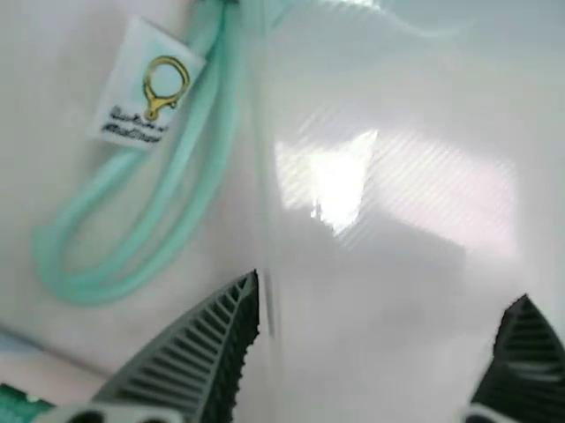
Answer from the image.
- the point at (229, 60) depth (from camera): 12.7 cm
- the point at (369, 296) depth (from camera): 15.1 cm
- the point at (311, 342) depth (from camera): 15.5 cm
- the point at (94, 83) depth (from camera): 12.4 cm
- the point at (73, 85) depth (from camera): 12.3 cm
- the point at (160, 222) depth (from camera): 13.7 cm
